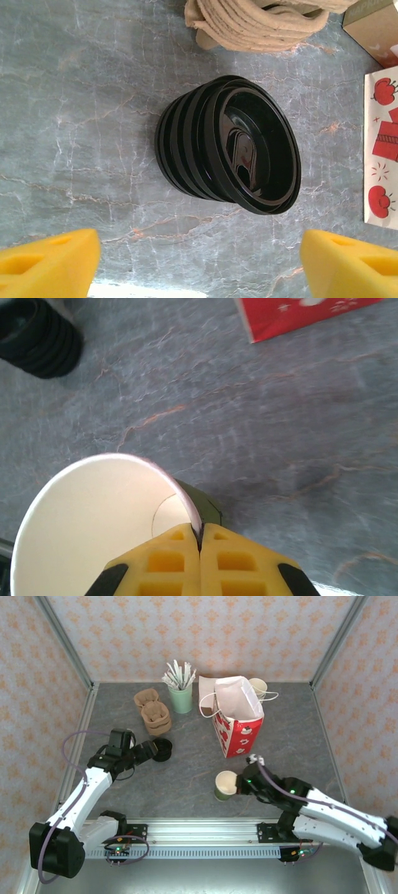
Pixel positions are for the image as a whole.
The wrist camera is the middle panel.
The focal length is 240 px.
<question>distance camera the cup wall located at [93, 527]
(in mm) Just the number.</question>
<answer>134</answer>
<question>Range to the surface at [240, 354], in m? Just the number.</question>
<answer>0.239</answer>
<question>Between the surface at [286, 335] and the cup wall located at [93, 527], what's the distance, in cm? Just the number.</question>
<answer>22.1</answer>
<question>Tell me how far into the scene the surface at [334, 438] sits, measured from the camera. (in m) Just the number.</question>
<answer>0.196</answer>
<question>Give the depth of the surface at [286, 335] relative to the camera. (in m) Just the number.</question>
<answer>0.223</answer>
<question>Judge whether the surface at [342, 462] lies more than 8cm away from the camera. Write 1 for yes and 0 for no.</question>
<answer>1</answer>
